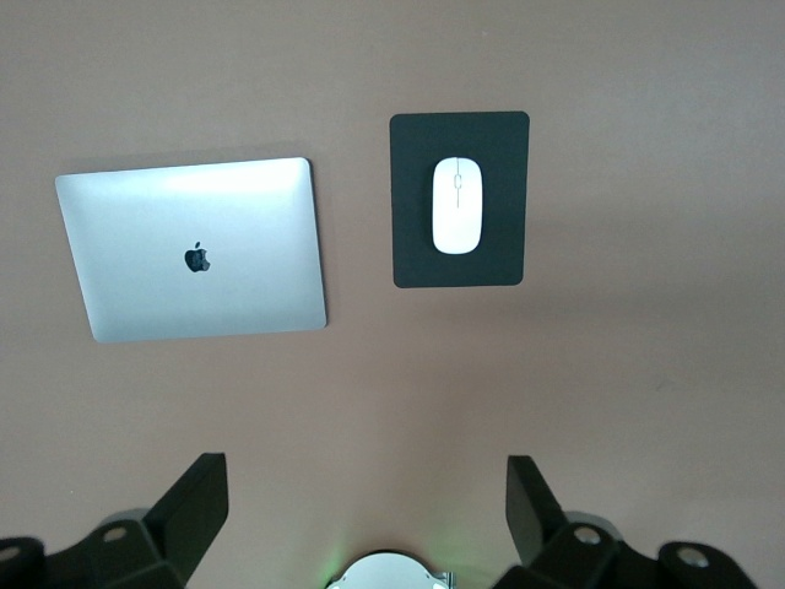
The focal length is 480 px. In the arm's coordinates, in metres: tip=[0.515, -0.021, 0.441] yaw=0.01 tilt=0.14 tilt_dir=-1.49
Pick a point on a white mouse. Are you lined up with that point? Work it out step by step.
White mouse: at (456, 174)
Going straight down, the gripper lands at: (384, 268)
Gap right in the picture ≈ 0.086 m
Gap up in the picture ≈ 0.113 m
Picture right, in the arm's axes = (cos(yaw), sin(yaw)) = (cos(0.01), sin(0.01)) = (1.000, 0.010)
Picture up, in the arm's axes = (-sin(yaw), cos(yaw)) = (-0.010, 1.000)
Move = gap right × picture right + gap up × picture up = 0.086 × (1.000, 0.010) + 0.113 × (-0.010, 1.000) = (0.085, 0.114) m
Goal = tip + move = (0.515, -0.021) + (0.085, 0.114) = (0.600, 0.093) m
Length of the move = √(0.085² + 0.114²) = 0.142 m
Lined up (within 0.02 m)? 0.142 ≥ 0.02, so no
